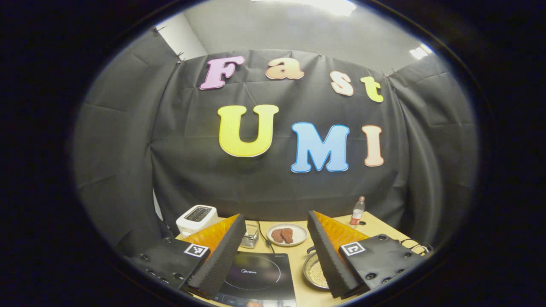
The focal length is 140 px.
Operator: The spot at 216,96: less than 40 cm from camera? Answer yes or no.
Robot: no
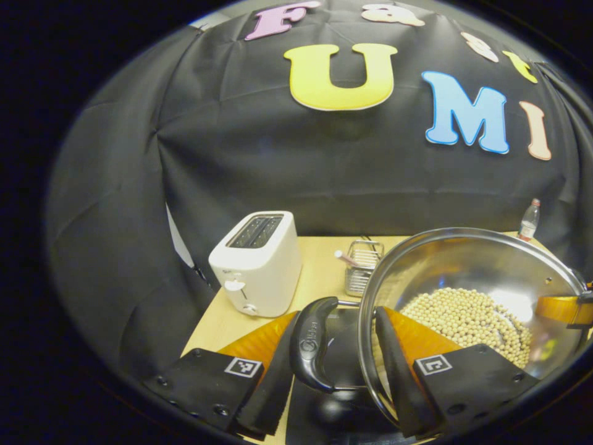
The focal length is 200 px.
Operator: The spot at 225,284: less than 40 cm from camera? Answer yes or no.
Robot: yes
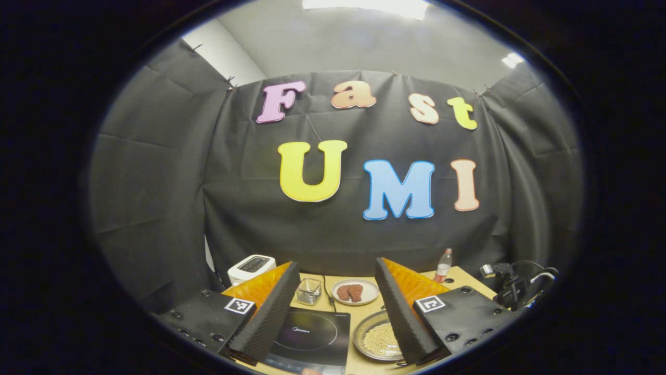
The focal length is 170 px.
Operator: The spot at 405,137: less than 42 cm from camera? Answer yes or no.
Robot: no
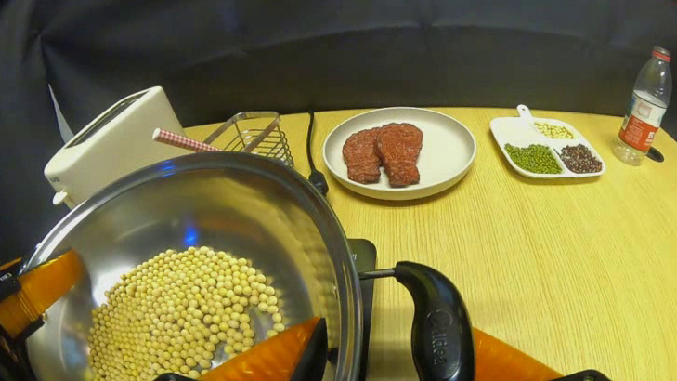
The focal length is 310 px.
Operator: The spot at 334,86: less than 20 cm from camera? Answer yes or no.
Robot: no
